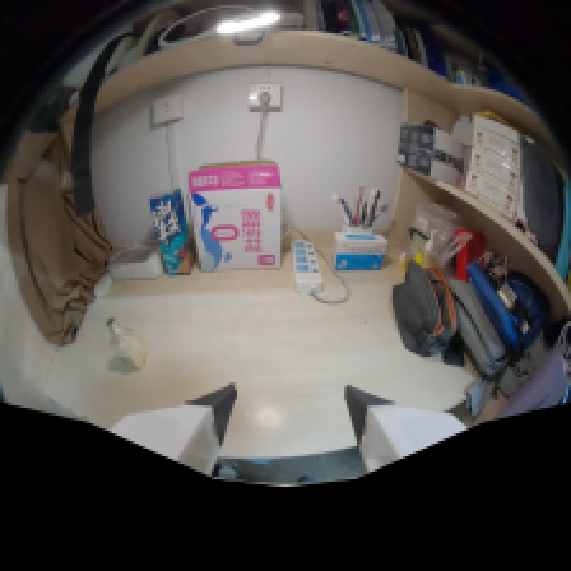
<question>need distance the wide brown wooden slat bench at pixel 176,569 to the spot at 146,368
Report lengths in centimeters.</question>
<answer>not in the image</answer>
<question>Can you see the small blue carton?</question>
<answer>yep</answer>
